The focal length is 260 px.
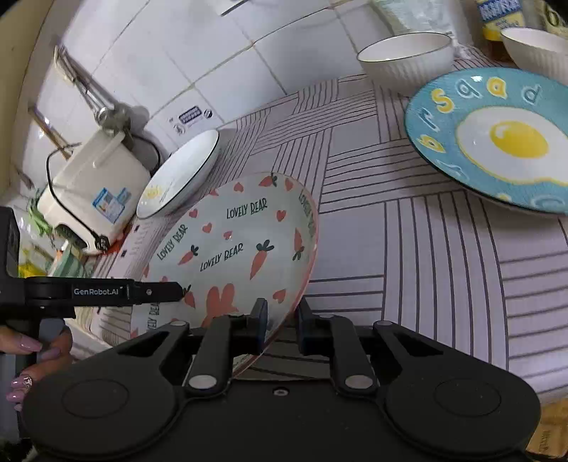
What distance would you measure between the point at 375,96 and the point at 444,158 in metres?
0.180

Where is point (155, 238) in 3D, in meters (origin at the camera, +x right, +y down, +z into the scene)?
(-0.198, -0.013, 0.384)

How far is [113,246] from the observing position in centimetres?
48.6

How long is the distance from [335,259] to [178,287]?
0.132 metres

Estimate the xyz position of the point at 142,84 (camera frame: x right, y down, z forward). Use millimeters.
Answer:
(-295, -347, 428)

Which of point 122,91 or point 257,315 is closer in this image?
point 257,315

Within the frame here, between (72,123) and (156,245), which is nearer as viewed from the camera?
(156,245)

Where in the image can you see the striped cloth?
(426,267)

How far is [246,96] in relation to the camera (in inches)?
17.35

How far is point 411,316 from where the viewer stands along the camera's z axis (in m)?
0.131

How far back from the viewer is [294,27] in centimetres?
30.9

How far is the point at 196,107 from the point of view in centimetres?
47.6

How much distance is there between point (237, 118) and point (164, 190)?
20.5cm

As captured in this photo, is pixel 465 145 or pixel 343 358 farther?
pixel 465 145

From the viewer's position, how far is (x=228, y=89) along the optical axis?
0.432 metres

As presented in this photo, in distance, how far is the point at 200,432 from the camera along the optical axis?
0.133ft

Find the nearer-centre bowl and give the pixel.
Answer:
(405, 57)

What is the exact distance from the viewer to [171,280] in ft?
0.736

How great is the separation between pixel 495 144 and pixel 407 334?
19.1 cm

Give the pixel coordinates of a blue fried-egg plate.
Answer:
(497, 142)

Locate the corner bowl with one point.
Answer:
(536, 46)
